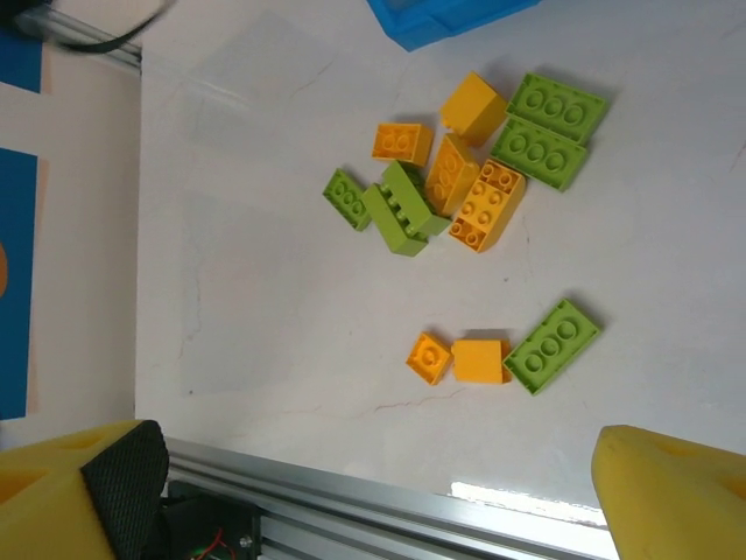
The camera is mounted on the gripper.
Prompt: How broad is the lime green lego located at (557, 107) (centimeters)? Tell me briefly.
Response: I'd estimate 3.2 centimeters.

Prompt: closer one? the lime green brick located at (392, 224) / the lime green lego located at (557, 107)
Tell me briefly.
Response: The lime green lego, it seems.

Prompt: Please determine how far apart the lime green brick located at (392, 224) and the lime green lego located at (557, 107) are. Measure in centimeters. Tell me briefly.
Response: It comes to 14.7 centimeters.

